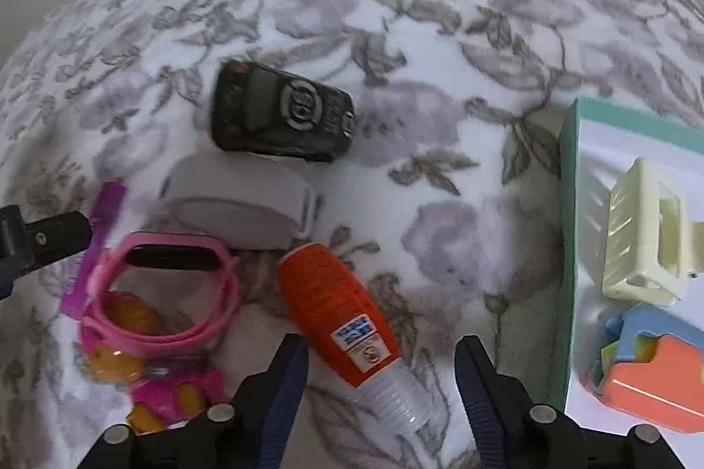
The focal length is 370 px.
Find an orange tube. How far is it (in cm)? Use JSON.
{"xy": [342, 309], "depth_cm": 12.4}
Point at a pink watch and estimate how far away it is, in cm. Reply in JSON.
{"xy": [161, 296], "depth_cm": 15.3}
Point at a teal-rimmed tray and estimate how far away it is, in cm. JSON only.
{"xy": [569, 243], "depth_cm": 12.1}
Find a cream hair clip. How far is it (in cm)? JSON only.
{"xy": [653, 243], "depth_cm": 10.5}
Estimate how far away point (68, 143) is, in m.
0.206
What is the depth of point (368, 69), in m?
0.188
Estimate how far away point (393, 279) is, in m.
0.146
